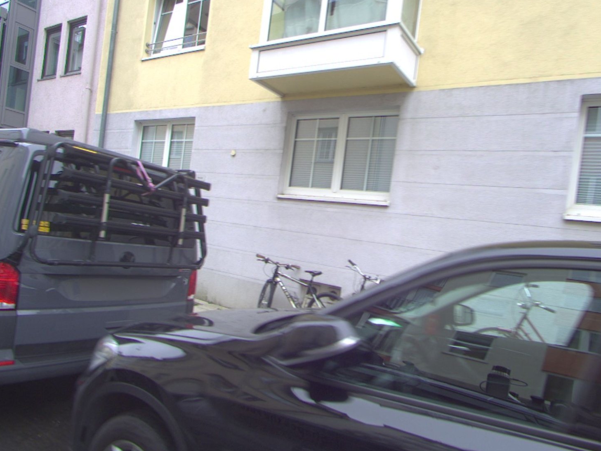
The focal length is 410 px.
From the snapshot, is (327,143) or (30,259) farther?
(327,143)

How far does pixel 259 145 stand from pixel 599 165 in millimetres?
4669

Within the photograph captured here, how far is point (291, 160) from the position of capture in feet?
21.4

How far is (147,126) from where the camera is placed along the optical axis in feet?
29.3

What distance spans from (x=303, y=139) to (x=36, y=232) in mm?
4299

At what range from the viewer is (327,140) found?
20.2 feet

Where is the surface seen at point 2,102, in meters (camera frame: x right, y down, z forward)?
(-7.59, -3.00, 11.09)

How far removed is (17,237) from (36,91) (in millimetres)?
10627

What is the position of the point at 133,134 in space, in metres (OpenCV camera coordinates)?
(-3.44, -1.82, 8.79)

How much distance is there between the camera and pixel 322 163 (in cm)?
623

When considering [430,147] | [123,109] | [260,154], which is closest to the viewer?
[430,147]

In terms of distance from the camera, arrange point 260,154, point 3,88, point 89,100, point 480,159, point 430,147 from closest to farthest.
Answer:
point 480,159 → point 430,147 → point 260,154 → point 89,100 → point 3,88

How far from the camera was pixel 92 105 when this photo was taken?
978 cm

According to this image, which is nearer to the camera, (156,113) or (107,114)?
(156,113)

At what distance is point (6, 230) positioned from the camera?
279 cm

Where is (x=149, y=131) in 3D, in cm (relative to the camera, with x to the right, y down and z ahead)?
(-319, -191, 899)

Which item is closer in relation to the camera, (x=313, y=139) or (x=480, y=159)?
(x=480, y=159)

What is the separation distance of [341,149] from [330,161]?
0.88ft

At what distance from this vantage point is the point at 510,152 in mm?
4547

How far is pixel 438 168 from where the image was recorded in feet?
16.3

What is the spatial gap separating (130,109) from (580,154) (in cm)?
819

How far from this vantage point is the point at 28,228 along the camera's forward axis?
2.68 metres

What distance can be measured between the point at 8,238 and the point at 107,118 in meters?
7.36
